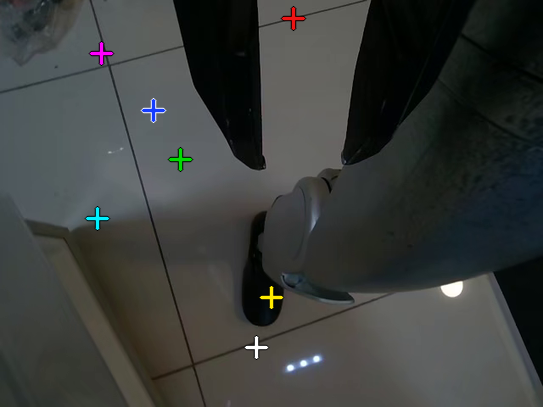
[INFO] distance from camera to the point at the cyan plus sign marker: 0.571 metres
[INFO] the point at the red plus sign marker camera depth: 0.627 metres
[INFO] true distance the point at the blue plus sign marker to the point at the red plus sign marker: 0.311 metres
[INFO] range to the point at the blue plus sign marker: 0.596 metres
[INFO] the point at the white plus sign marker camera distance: 0.595 metres
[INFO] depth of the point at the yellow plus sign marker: 0.582 metres
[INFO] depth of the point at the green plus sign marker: 0.599 metres
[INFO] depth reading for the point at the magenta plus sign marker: 0.588 metres
